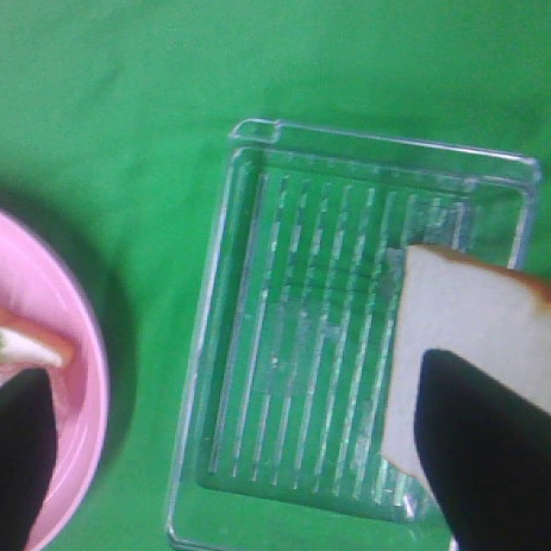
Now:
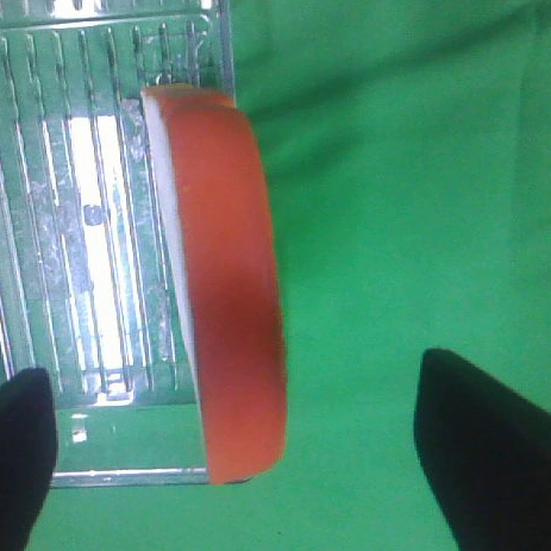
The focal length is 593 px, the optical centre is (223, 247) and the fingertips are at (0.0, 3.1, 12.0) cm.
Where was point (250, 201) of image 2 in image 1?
out of view
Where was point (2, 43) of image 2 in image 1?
[305, 182]
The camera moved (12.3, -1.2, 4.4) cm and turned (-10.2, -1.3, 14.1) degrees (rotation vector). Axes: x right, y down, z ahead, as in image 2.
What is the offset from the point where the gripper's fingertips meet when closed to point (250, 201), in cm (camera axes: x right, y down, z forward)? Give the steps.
Match in image 1: out of view, so can't triangulate
Depth ≈ 13.0 cm
Right of the camera = (x - centre x) × depth / focal length = (250 - 223) × 13.0 / 593 = 0.6 cm
Down from the camera = (y - centre y) × depth / focal length = (201 - 247) × 13.0 / 593 = -1.0 cm
Offset = (right, down, depth) - fingertips = (0.6, -1.0, 13.0) - (0.0, 3.1, 12.0) = (0.6, -4.1, 1.0) cm
Would the fingertips close on that exact spot? no
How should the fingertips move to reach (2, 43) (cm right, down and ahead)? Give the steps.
Match in image 1: (305, 182)
Lens distortion: small
Corrected for the turn = (305, 182) rotated by (10.2, 1.3, -14.1) degrees = (290, 52)
Parallax in x = 290 - 2 = 288 px
Pixels from centre = 290 - 223 = 67 px
Depth = (focal length × move right - pixels from centre × move ahead) / parallax = (593 × 12.3 - 67 × 4.4) / 288 = (7293.9 - 294.8) / 288 = 6999.1 / 288 = 24.3 cm
Right of the camera ≈ -8.9 cm
Down from the camera ≈ -8.3 cm
Offset = (right, down, depth) - fingertips = (-8.9, -8.3, 24.3) - (0.0, 3.1, 12.0) = (-8.9, -11.4, 12.3) cm
Would the fingertips close on that exact spot? no
